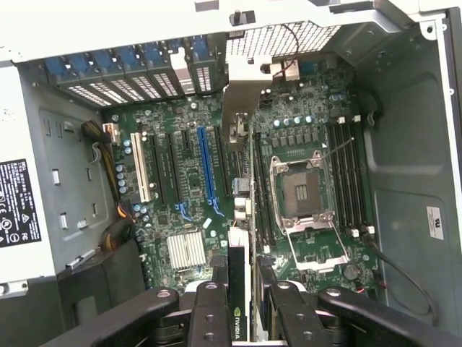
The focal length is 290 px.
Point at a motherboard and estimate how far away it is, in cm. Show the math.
Position in the image: (182, 178)
Opposite edges: (134, 213), (367, 171)
Size in pixels = sqrt((367 - 134)^2 + (213 - 171)^2) = 237 px
True size ≈ 30.5 cm
Distance from the camera = focal length * true size / size in pixels = 290 * 30.5 / 237 = 37.3 cm
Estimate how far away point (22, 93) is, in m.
0.213
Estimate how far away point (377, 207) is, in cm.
36.4
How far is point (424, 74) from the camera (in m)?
0.242
